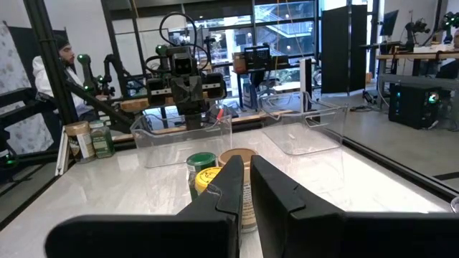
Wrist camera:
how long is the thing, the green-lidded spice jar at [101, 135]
109 millimetres
